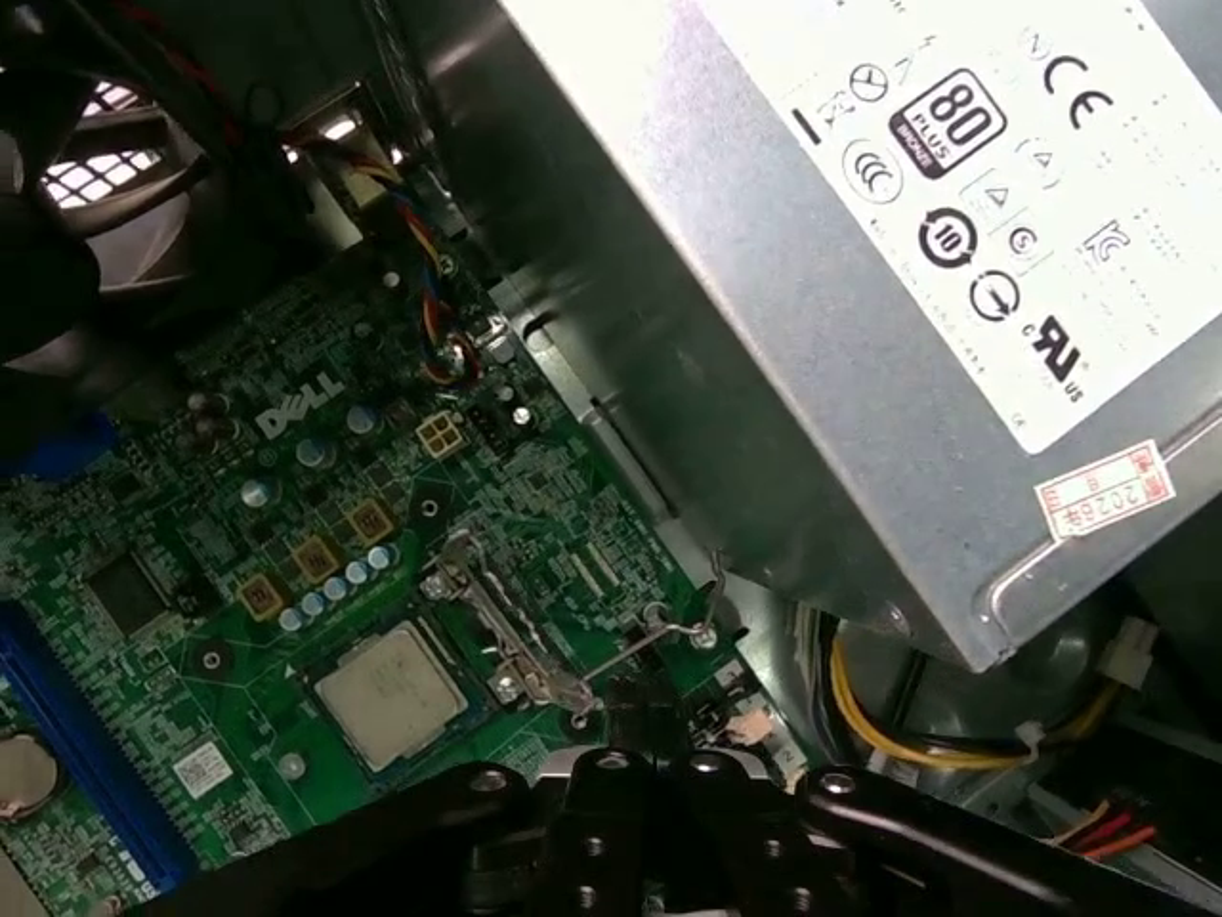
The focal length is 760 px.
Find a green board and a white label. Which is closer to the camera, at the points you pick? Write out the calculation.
Green board: at (205, 692), depth ≈ 21.5 cm
White label: at (1024, 151), depth ≈ 8.4 cm
Depths: 8.4 < 21.5
Answer: white label
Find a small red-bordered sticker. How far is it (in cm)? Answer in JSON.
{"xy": [1127, 482], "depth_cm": 8.4}
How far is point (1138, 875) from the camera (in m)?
0.189
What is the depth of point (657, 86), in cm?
8.2
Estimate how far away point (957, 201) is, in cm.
8.4
